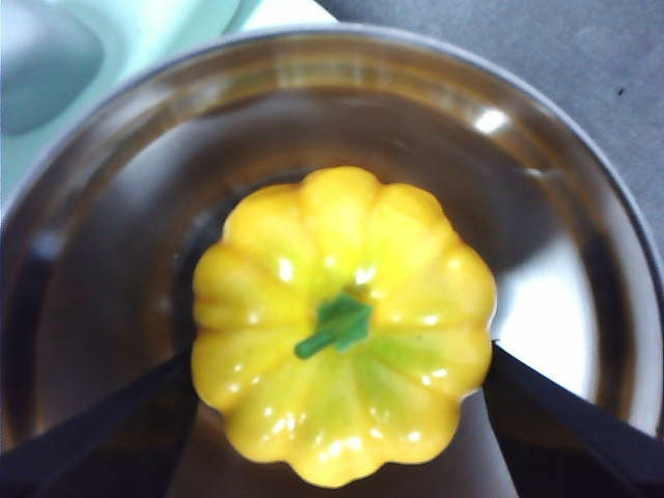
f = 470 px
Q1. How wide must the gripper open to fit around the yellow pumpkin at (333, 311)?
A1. 64mm

